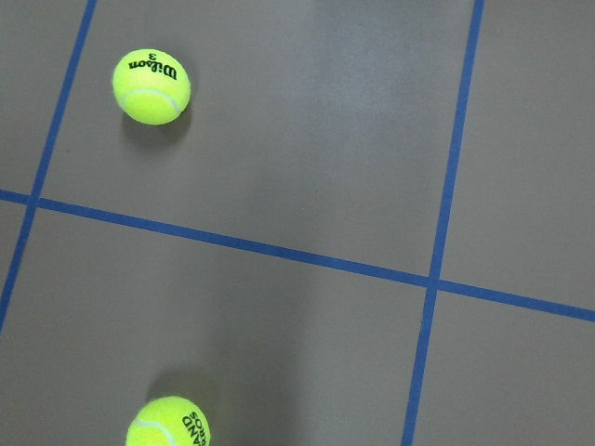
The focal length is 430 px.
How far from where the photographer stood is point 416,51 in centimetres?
43.5

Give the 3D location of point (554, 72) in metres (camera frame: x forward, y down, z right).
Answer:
(0.426, -0.148, 0.256)

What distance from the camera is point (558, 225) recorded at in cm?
40.7

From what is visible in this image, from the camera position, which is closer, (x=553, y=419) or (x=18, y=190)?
(x=553, y=419)

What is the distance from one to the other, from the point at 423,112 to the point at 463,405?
279 mm

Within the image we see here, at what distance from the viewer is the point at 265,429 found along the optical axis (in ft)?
1.295

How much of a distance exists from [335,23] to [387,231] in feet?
0.726

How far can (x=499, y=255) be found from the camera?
40.5 cm

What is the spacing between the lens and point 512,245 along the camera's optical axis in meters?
0.406

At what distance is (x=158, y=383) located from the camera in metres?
0.404

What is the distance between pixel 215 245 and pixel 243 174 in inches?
2.98

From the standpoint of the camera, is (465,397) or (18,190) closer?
(465,397)

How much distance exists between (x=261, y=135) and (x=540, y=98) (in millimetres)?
279

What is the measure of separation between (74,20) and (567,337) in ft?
1.921

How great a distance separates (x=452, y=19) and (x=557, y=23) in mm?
105

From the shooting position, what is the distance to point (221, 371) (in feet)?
1.322

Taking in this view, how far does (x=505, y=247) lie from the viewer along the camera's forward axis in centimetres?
40.6

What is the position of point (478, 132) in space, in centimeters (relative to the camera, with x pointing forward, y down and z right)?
(42.1, -8.8, 17.7)

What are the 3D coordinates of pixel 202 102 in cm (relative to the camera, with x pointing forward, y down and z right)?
(43.7, -12.1, -9.7)

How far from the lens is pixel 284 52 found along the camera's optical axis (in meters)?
0.440
